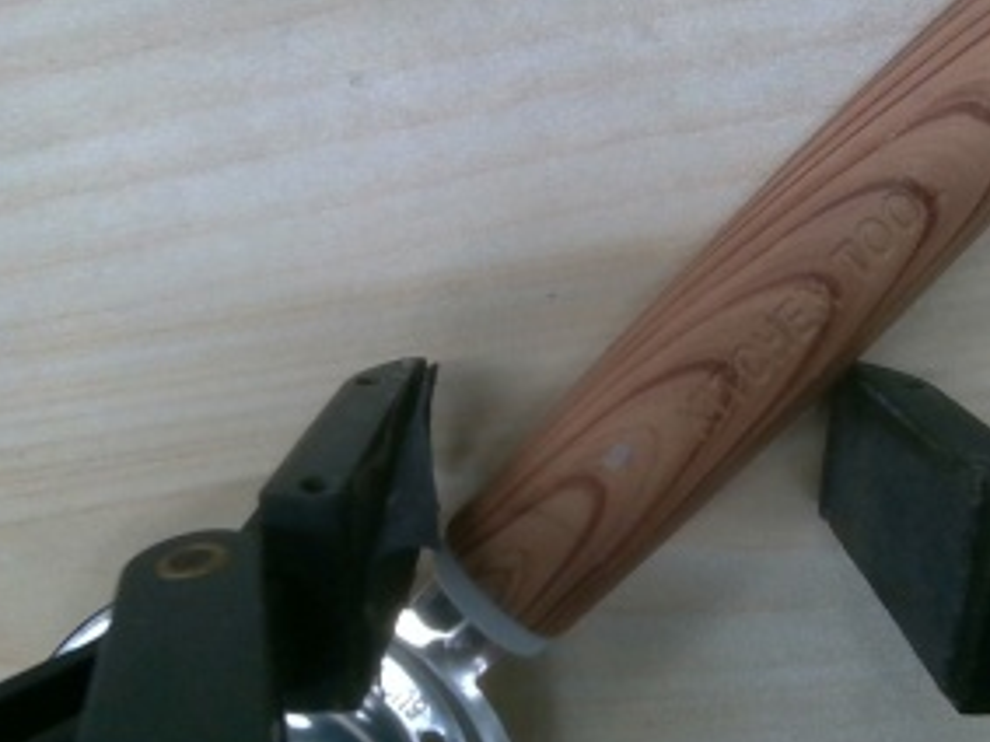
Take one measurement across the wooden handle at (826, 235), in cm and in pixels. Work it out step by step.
Actual size ≈ 2.4 cm
Edge pixels: (771, 180), (902, 311)
Apparent size = √((902 − 771)² + (311 − 180)²) = 185 px
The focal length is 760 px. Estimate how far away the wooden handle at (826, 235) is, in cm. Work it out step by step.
Depth = focal length × actual size ÷ apparent size = 760 × 2.4 ÷ 185 = 9.9 cm
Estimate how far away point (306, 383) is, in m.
0.12
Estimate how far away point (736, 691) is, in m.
0.12
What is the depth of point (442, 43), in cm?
10.7
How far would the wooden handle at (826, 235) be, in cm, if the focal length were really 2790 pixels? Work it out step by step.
Depth = focal length × actual size ÷ apparent size = 2790 × 2.4 ÷ 185 = 36.2 cm
